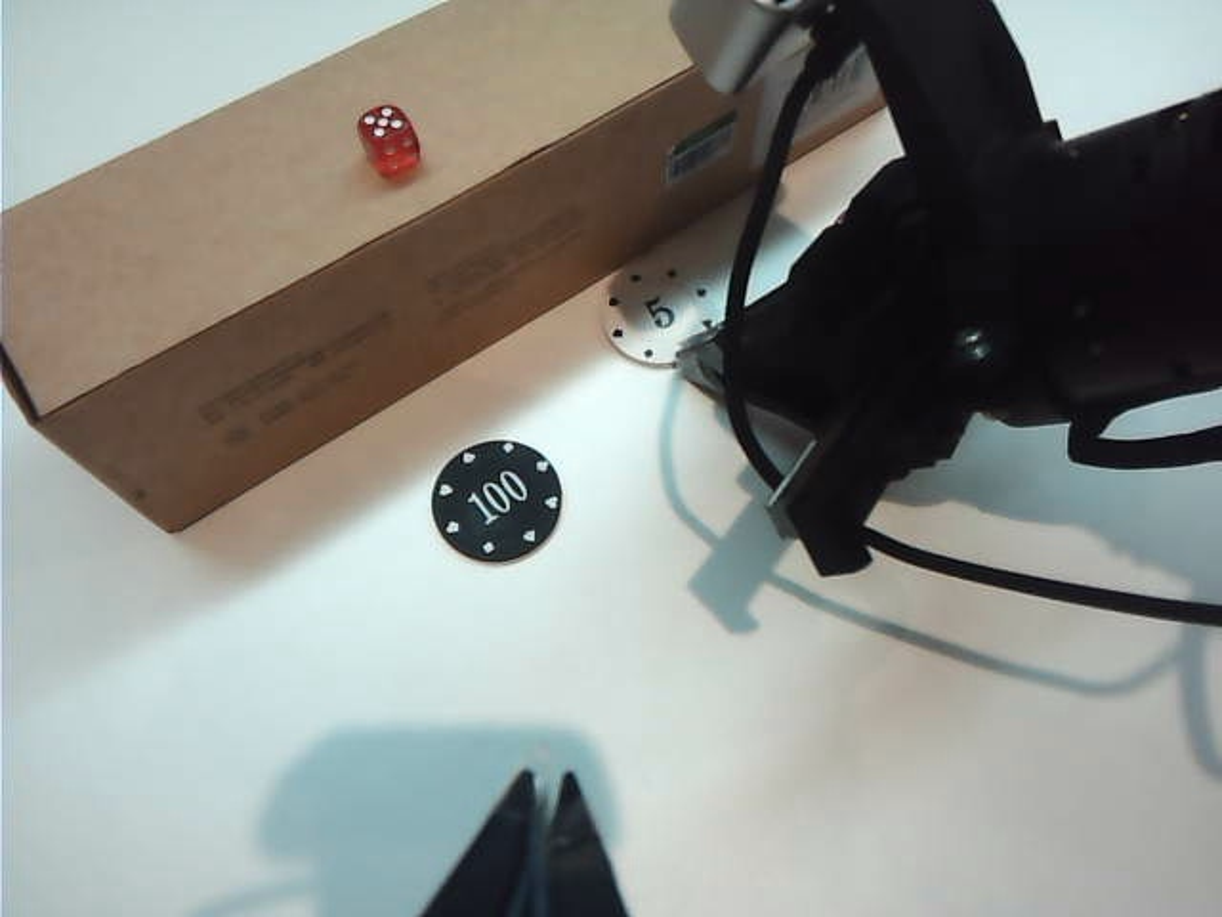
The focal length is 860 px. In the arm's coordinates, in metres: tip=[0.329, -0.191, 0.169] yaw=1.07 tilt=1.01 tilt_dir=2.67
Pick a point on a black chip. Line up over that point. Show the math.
Black chip: at (499, 488)
Going straight down, the gripper lands at: (605, 884)
Offset right in the image ≈ -0.035 m
Offset up in the image ≈ 0.105 m
Image right, in the arm's axes = (cos(yaw), sin(yaw)) = (cos(1.07), sin(1.07)) = (0.480, 0.877)
Image up, in the arm's axes = (-sin(yaw), cos(yaw)) = (-0.877, 0.480)
Move = offset right × image right + offset up × image up = -0.035 × (0.480, 0.877) + 0.105 × (-0.877, 0.480) = (-0.109, 0.020) m
Target = tip + move = (0.329, -0.191) + (-0.109, 0.020) = (0.220, -0.171) m
Length of the move = √((-0.109)² + 0.020²) = 0.111 m
Lined up to begin with (within 0.02 m)? 0.111 ≥ 0.02, so no
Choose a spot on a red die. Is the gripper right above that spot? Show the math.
Red die: at (388, 134)
Going straight down, the gripper lands at: (605, 884)
Offset right in the image ≈ -0.054 m
Offset up in the image ≈ 0.162 m
Image right, in the arm's axes = (cos(yaw), sin(yaw)) = (cos(1.07), sin(1.07)) = (0.480, 0.877)
Image up, in the arm's axes = (-sin(yaw), cos(yaw)) = (-0.877, 0.480)
Move = offset right × image right + offset up × image up = -0.054 × (0.480, 0.877) + 0.162 × (-0.877, 0.480) = (-0.168, 0.030) m
Target = tip + move = (0.329, -0.191) + (-0.168, 0.030) = (0.161, -0.161) m
Length of the move = √((-0.168)² + 0.030²) = 0.171 m
Lined up (within 0.02 m)? 0.171 ≥ 0.02, so no
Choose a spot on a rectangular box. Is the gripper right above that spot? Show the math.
Rectangular box: at (226, 295)
Going straight down, the gripper lands at: (605, 884)
Offset right in the image ≈ -0.090 m
Offset up in the image ≈ 0.121 m
Image right, in the arm's axes = (cos(yaw), sin(yaw)) = (cos(1.07), sin(1.07)) = (0.480, 0.877)
Image up, in the arm's axes = (-sin(yaw), cos(yaw)) = (-0.877, 0.480)
Move = offset right × image right + offset up × image up = -0.090 × (0.480, 0.877) + 0.121 × (-0.877, 0.480) = (-0.149, -0.021) m
Target = tip + move = (0.329, -0.191) + (-0.149, -0.021) = (0.180, -0.212) m
Length of the move = √((-0.149)² + (-0.021)²) = 0.150 m
Lined up (within 0.02 m)? 0.150 ≥ 0.02, so no
